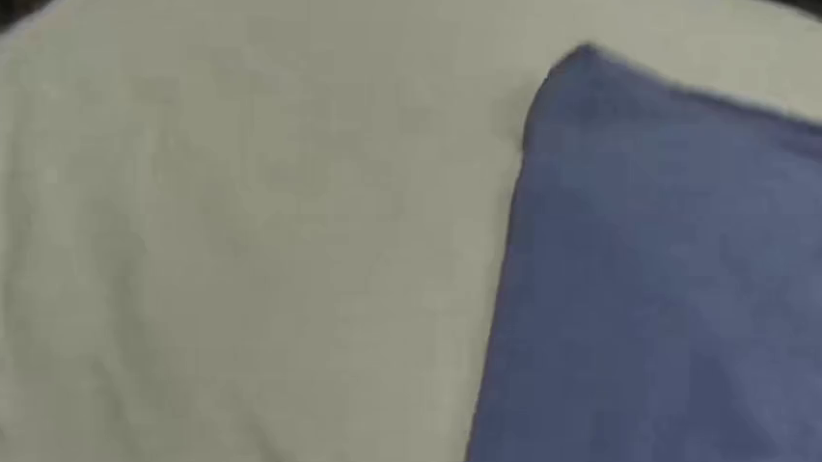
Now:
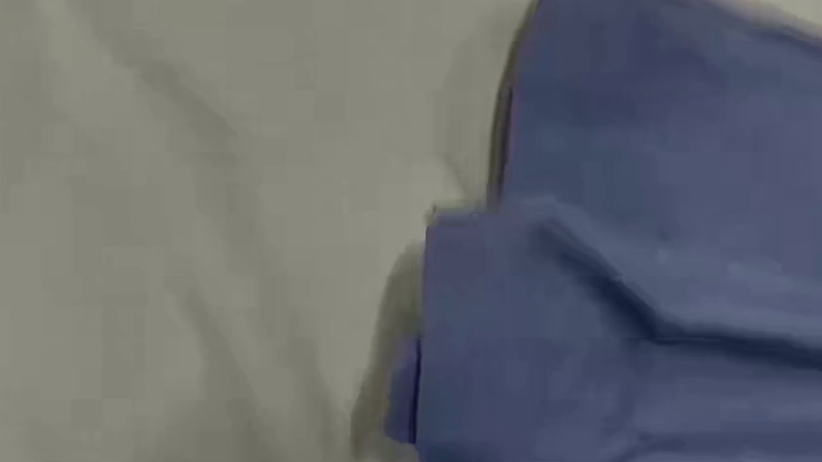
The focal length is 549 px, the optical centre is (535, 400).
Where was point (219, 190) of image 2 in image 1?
[409, 139]
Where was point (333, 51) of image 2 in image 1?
[462, 93]
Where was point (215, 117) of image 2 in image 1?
[399, 110]
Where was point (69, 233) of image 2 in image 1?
[312, 144]
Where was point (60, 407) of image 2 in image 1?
[312, 206]
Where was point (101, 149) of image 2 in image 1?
[326, 114]
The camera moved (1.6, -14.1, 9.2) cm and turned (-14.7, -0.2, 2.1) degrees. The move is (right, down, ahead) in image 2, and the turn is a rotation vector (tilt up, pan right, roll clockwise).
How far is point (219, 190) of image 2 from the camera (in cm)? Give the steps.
Match in image 1: (409, 139)
Lens distortion: too large to triangulate
Depth by eye ≈ 13.2 cm
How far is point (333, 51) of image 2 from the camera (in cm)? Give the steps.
Match in image 1: (462, 93)
Lens distortion: too large to triangulate
Depth by eye ≈ 15.6 cm
